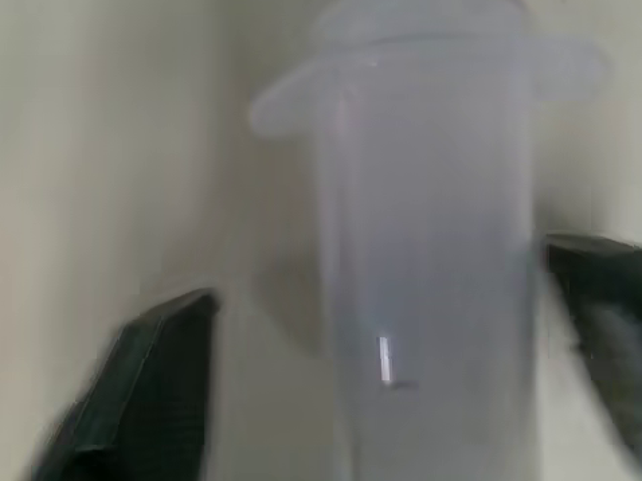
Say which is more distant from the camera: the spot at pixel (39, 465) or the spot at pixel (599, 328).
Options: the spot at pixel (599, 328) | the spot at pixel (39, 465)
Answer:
the spot at pixel (599, 328)
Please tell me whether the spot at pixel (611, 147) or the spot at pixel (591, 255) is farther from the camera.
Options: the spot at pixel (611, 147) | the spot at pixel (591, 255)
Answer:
the spot at pixel (611, 147)
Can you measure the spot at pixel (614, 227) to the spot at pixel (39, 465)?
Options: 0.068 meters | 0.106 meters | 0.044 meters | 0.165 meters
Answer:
0.106 meters
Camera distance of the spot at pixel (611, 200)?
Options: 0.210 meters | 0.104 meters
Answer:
0.104 meters
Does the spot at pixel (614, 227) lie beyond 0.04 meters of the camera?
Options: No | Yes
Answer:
Yes
